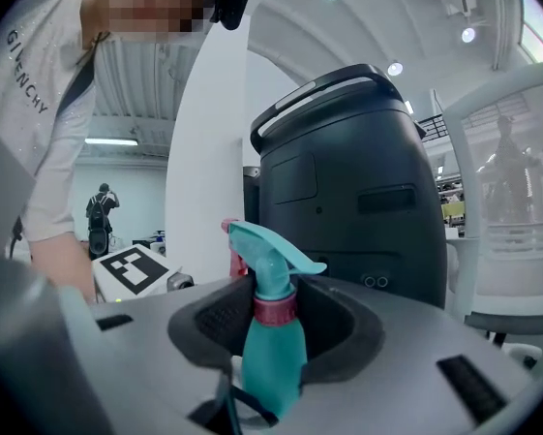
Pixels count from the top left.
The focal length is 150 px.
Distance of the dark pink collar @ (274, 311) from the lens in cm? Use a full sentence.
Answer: The image puts the dark pink collar @ (274, 311) at a depth of 9.4 cm.
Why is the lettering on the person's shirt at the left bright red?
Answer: It isn't red; the lettering is dark.
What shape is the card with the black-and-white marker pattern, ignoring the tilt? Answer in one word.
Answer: Square
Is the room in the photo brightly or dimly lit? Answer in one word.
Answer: Brightly
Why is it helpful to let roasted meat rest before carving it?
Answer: Resting helps the meat keep more of its juices when it is cut.
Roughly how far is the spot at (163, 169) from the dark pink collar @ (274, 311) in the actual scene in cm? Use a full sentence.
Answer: The dark pink collar @ (274, 311) lies at a distance from the spot at (163, 169) of about 423.1 cm.
